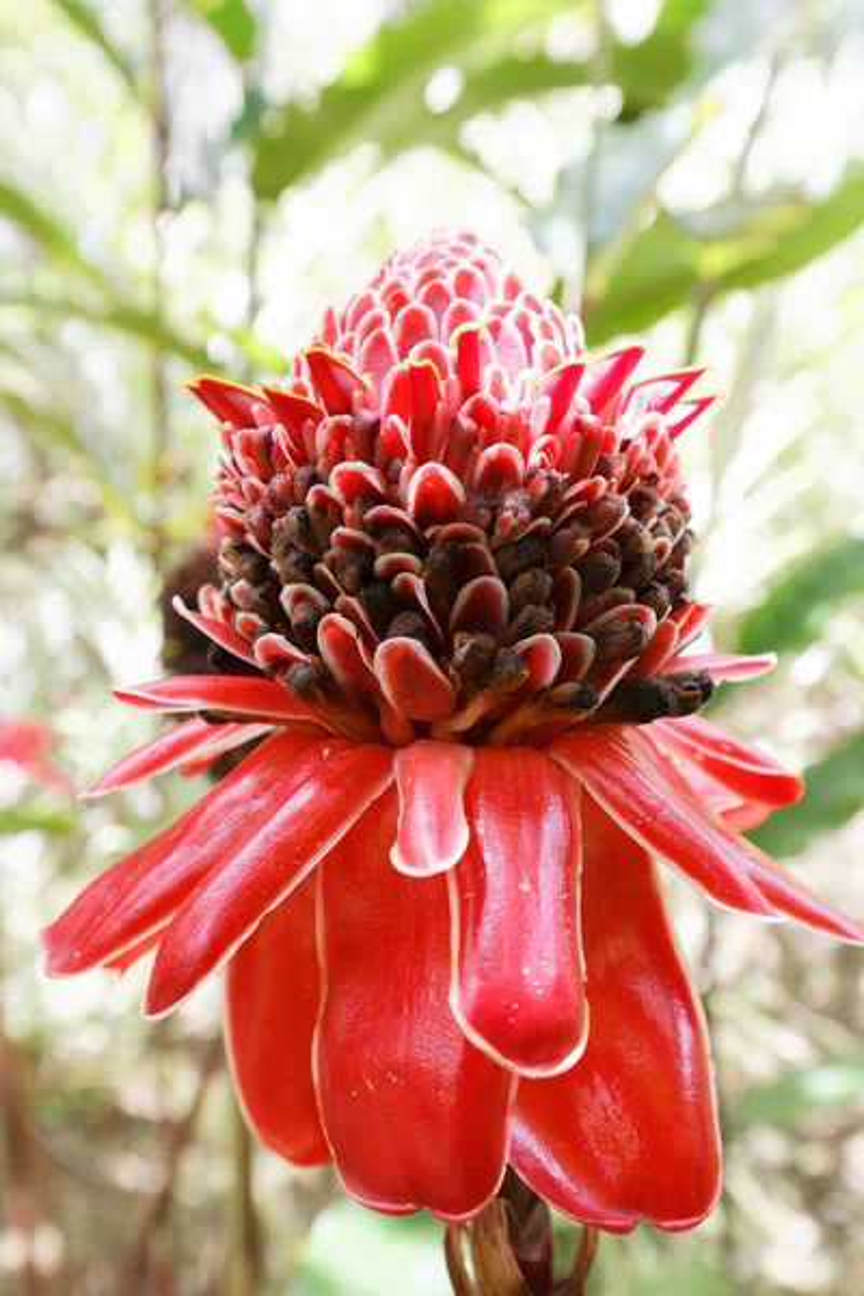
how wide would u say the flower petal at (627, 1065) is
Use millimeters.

27 millimeters

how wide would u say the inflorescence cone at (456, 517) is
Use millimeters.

73 millimeters

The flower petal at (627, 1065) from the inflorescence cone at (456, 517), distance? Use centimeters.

9 centimeters

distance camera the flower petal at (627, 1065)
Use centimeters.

22 centimeters

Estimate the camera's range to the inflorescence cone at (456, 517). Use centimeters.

23 centimeters

